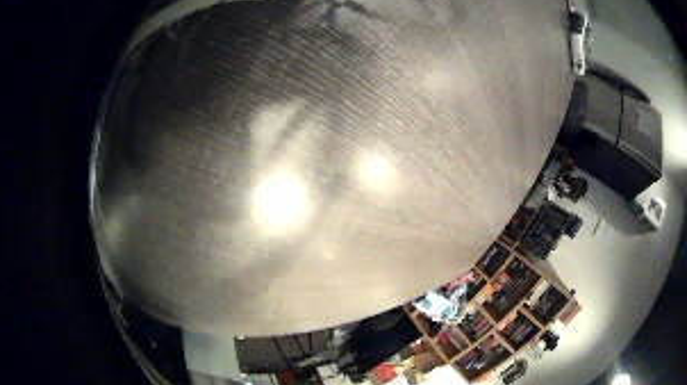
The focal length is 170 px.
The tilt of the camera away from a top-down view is 35°.
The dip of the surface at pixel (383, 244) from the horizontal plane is 0°.
